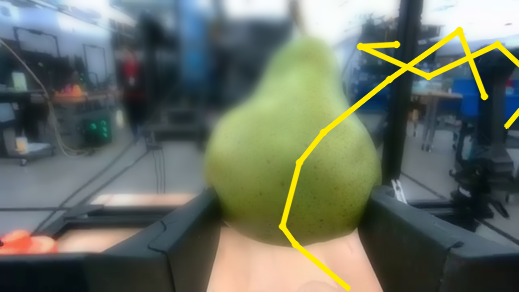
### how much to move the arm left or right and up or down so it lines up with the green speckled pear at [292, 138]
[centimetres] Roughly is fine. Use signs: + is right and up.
(0, 3)

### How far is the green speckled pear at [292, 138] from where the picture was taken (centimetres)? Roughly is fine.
9

